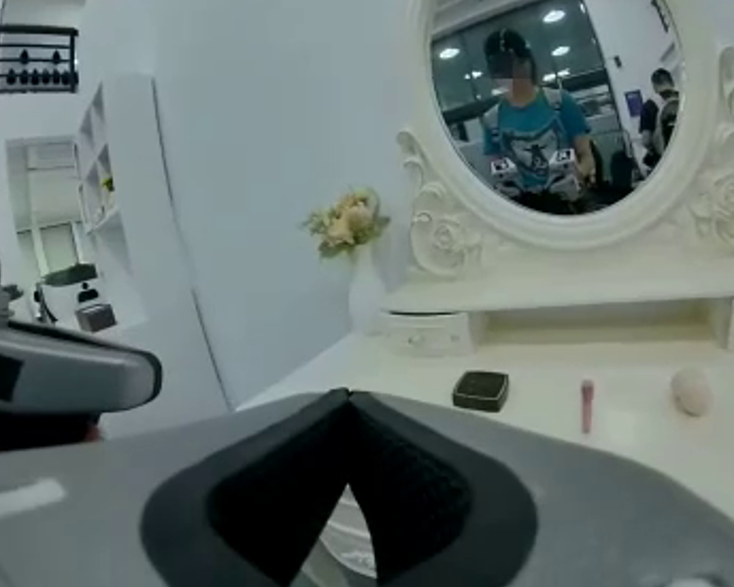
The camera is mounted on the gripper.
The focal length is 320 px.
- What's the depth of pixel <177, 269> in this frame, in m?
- 1.329 meters
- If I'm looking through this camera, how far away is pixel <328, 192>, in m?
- 0.772 meters
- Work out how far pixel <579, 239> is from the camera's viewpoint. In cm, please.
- 48.2 centimeters
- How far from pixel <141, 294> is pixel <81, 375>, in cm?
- 138.7 centimeters
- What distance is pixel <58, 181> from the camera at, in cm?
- 246.8 centimeters
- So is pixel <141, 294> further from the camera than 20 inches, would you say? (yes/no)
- Yes
